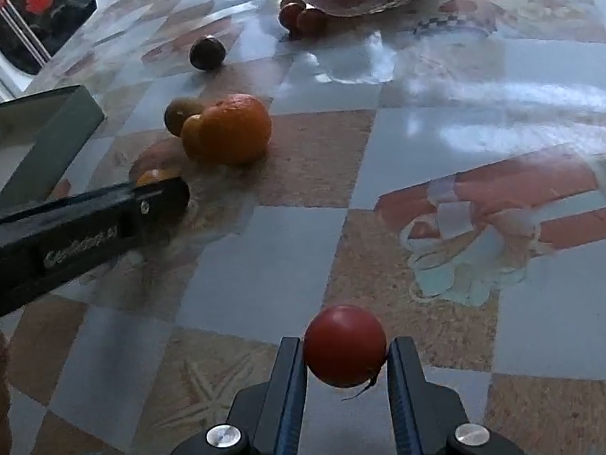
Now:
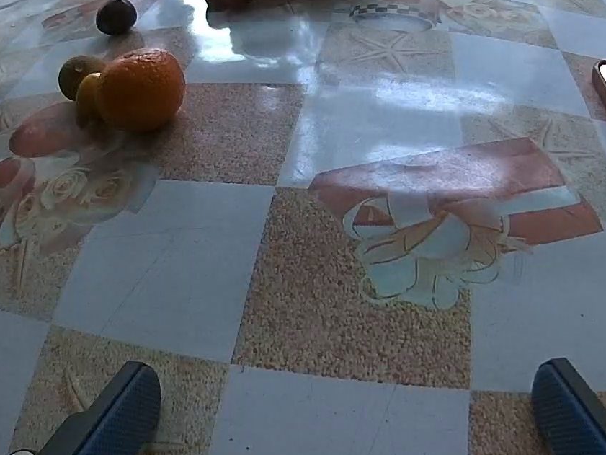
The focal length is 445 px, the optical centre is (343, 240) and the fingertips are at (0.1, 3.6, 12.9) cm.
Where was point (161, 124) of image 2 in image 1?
[254, 157]
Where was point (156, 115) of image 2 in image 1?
[248, 153]
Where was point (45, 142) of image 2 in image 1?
[160, 174]
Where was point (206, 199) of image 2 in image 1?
[293, 221]
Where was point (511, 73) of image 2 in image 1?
[560, 76]
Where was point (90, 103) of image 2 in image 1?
[193, 143]
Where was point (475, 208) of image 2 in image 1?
[510, 217]
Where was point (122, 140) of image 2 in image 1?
[224, 172]
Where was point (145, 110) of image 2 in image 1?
[238, 151]
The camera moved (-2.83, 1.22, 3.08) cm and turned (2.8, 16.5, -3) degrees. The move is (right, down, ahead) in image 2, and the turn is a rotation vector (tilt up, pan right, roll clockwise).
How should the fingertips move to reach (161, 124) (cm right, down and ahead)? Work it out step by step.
Match in image 1: (254, 157)
Lens distortion: too large to triangulate
Estimated depth ≈ 16.7 cm
Right of the camera ≈ -7.5 cm
Down from the camera ≈ -4.8 cm
Offset = (right, down, depth) − fingertips = (-7.5, -4.8, 16.7) − (0.1, 3.6, 12.9) = (-7.6, -8.4, 3.8) cm
Is that point where the fingertips would close? no
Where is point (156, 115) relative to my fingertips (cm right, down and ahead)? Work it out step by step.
Match in image 1: (248, 153)
Lens distortion: too large to triangulate
Estimated depth ≈ 16.0 cm
Right of the camera ≈ -7.4 cm
Down from the camera ≈ -5.0 cm
Offset = (right, down, depth) − fingertips = (-7.4, -5.0, 16.0) − (0.1, 3.6, 12.9) = (-7.5, -8.6, 3.1) cm
Is that point where the fingertips would close? no
